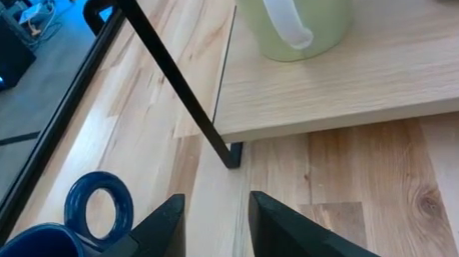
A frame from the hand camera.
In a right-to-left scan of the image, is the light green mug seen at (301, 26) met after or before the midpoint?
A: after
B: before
B
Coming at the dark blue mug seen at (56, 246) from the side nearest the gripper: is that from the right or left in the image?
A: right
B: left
A
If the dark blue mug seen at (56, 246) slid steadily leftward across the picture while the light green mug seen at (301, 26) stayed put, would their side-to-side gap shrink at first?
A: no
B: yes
A
